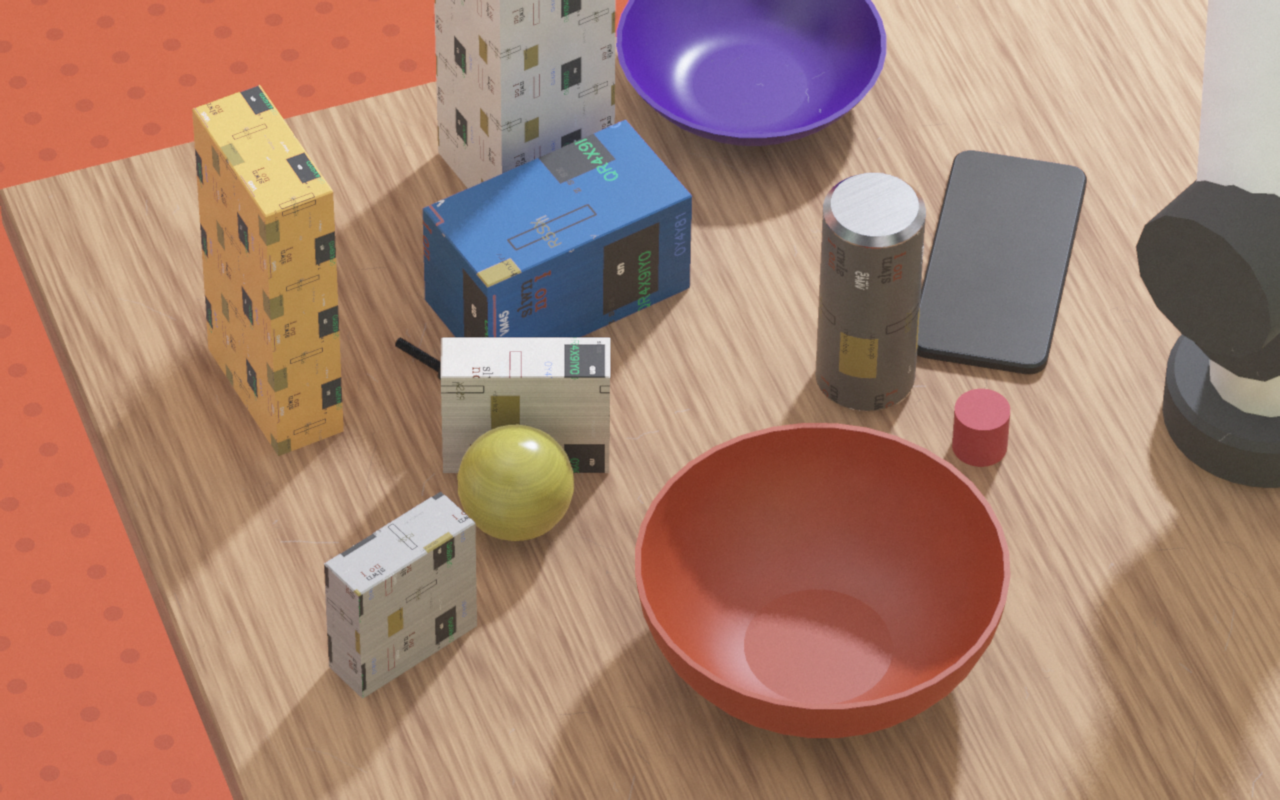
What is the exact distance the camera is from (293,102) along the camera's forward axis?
4362mm

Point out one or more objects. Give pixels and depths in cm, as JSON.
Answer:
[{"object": "box", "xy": [401, 594], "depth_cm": 293.3}, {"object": "can", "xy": [869, 291], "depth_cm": 302.6}]

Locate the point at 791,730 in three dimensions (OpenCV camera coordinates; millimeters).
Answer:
(75, 163, 2901)

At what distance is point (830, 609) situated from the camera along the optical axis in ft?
9.857

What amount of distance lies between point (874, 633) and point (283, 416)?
0.330 m

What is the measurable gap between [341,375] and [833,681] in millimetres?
332

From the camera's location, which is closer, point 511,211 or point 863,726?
point 863,726

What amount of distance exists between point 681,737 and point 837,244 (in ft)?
0.881

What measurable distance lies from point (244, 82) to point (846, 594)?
4.794 feet

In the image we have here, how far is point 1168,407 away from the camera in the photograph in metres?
3.078

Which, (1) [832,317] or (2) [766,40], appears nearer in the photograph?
(1) [832,317]

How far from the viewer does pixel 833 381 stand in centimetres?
308.8

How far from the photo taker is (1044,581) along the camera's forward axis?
3.023 metres

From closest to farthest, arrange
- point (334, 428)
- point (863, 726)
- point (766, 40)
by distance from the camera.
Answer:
point (863, 726) → point (334, 428) → point (766, 40)

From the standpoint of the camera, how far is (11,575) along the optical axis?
405.2 cm

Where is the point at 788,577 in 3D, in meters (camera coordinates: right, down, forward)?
(0.076, 0.091, 3.016)

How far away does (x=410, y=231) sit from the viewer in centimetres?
318.6

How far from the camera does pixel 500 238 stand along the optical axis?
10.115ft
